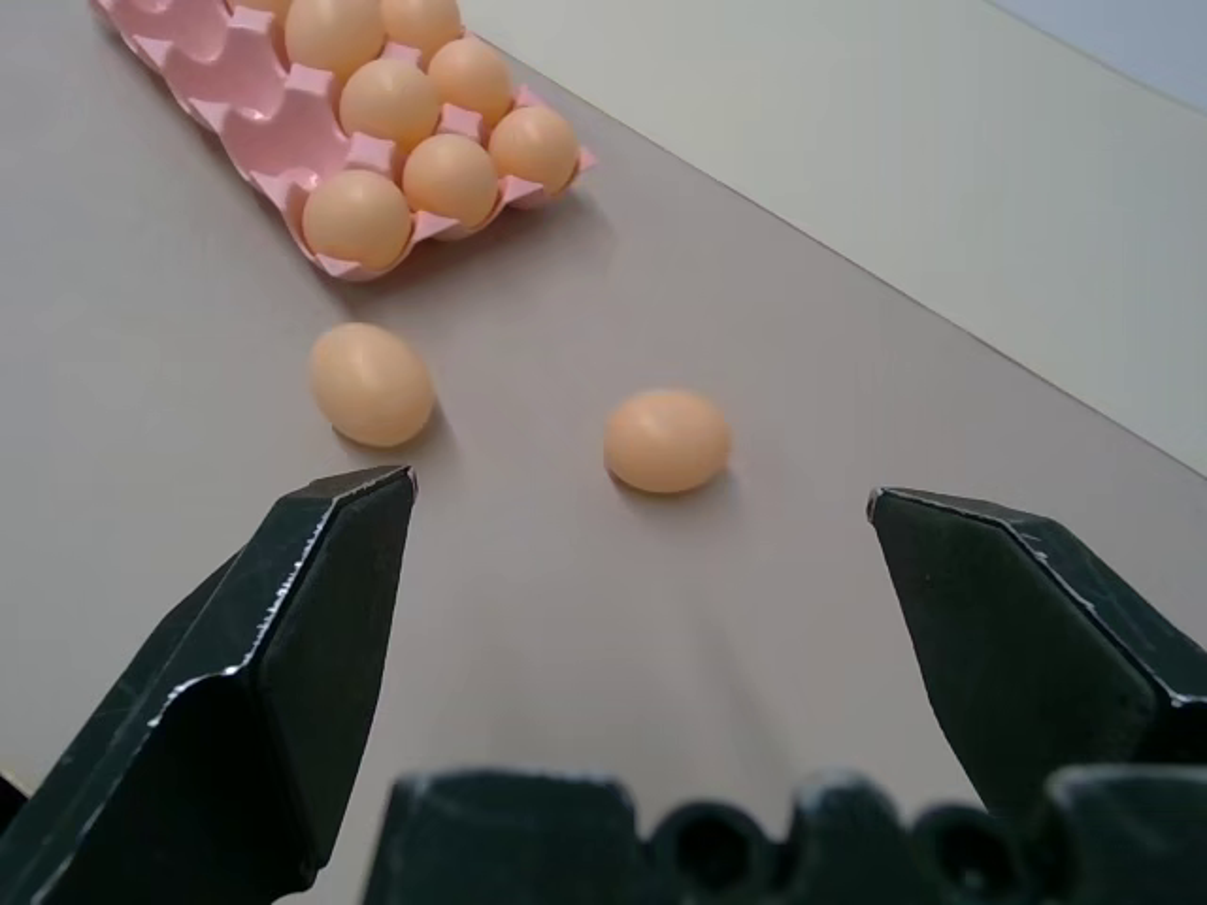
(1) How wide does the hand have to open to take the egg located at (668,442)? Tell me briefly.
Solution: About 4.6 centimeters, judging by the image.
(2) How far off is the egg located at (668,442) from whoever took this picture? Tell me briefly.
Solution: Roughly 26.7 centimeters from the viewpoint.
